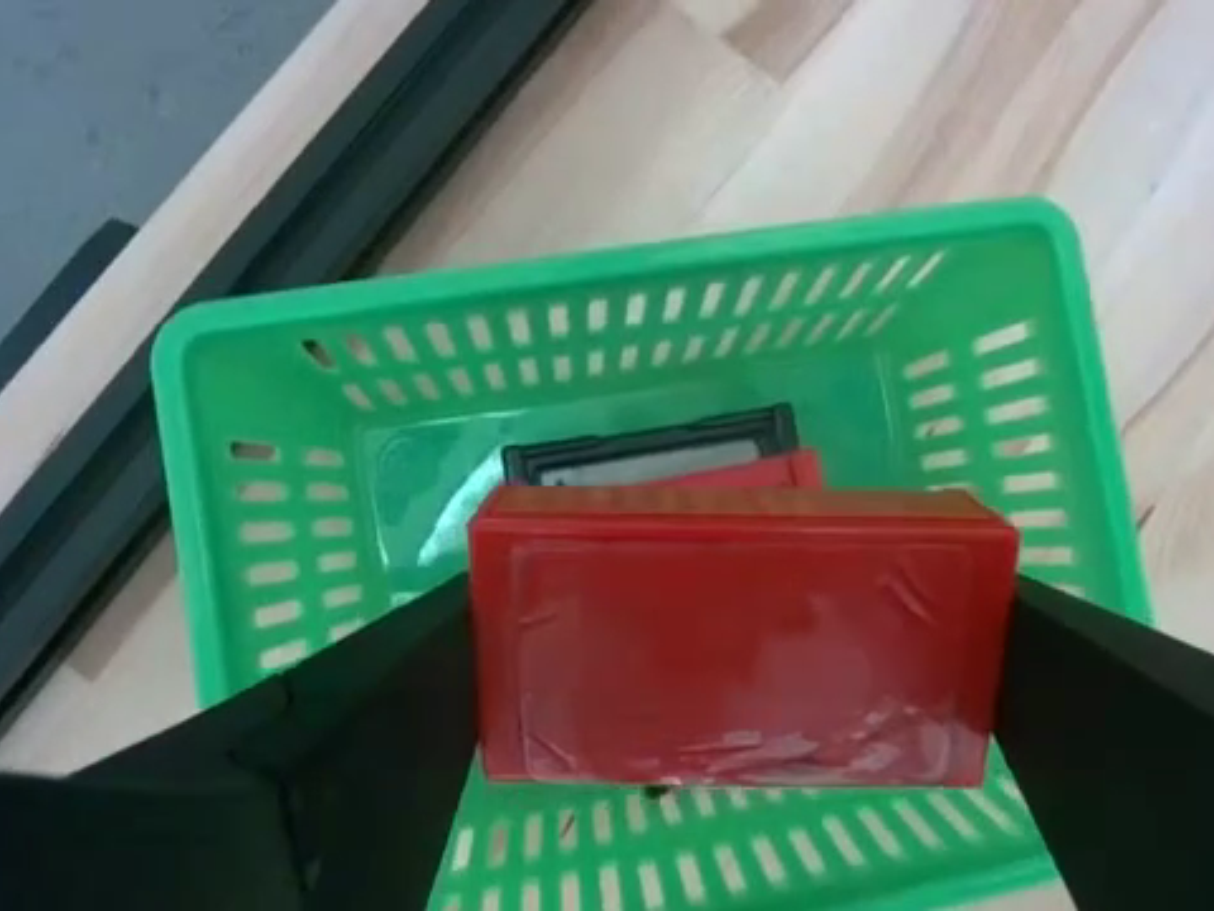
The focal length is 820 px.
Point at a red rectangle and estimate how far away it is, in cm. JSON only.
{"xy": [734, 631], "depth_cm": 9.2}
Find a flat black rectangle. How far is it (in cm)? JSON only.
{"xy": [648, 461], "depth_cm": 17.3}
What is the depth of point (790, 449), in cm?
17.6
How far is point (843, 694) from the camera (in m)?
0.094
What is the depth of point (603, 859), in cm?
15.0
